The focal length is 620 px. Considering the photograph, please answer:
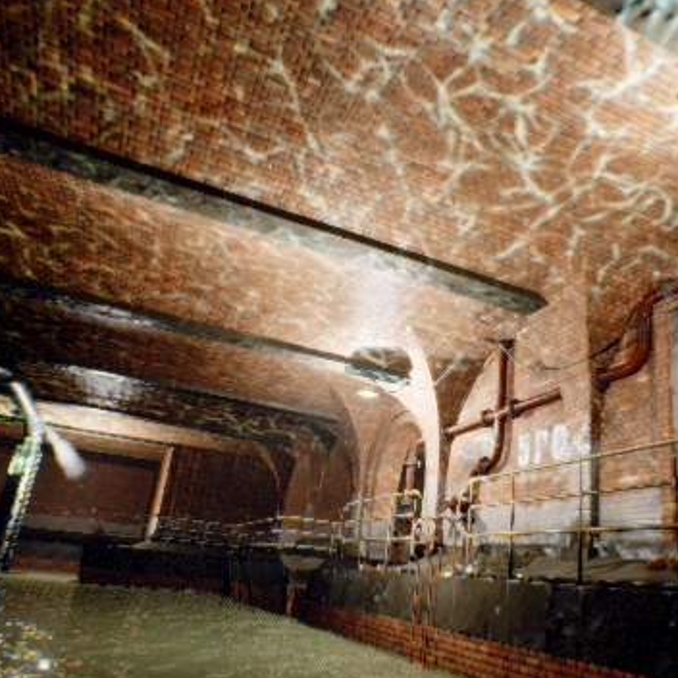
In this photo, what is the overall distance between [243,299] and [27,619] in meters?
25.4

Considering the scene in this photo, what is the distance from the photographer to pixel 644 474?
26.8 ft

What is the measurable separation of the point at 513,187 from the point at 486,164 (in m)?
0.56

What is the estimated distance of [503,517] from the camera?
11.2m

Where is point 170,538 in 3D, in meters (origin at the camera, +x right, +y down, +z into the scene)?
(-6.11, 7.46, 23.20)

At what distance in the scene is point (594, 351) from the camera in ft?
30.7

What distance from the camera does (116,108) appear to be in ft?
24.4

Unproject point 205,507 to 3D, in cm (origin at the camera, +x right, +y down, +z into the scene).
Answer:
(-544, 711, 2605)

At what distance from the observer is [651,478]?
26.3 feet

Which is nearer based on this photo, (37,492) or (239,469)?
(239,469)

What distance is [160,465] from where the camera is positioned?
32.3m

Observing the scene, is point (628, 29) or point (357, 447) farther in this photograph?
point (357, 447)

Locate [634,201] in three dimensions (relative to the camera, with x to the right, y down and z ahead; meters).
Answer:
(3.82, -1.76, 7.68)

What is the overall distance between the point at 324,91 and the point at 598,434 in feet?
20.9

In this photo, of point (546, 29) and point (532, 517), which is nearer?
point (546, 29)

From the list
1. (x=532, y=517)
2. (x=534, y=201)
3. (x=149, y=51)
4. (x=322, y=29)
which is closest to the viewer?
(x=322, y=29)

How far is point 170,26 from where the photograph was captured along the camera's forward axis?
6447mm

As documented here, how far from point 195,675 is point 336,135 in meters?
21.1

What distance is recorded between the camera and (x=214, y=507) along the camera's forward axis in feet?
85.9

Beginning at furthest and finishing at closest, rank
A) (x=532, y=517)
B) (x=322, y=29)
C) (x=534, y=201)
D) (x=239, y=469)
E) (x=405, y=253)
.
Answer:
(x=239, y=469)
(x=532, y=517)
(x=405, y=253)
(x=534, y=201)
(x=322, y=29)

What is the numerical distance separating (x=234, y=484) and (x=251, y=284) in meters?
17.0

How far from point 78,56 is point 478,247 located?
5.32 metres

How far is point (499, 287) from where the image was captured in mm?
9388
